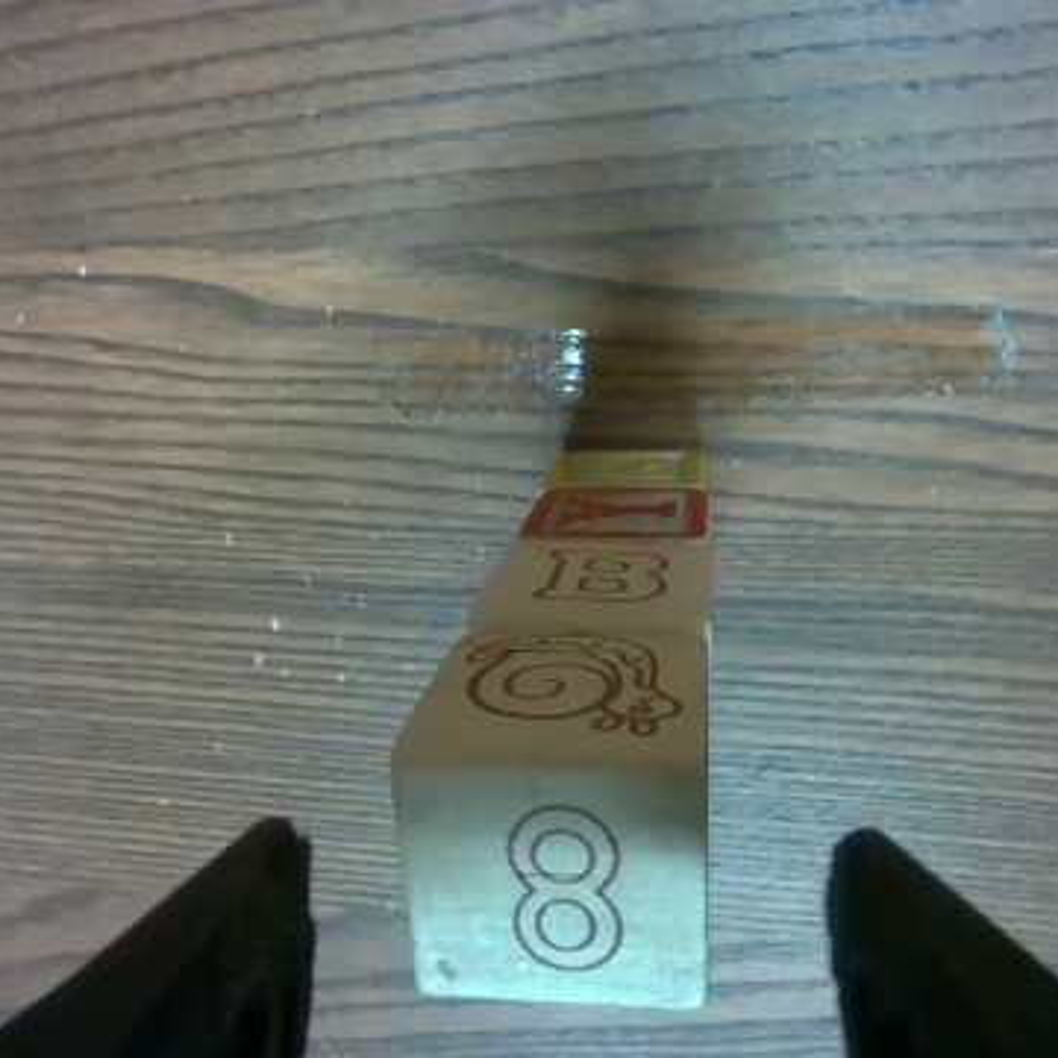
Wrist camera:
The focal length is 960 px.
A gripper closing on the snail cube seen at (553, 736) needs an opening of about 1 inch.
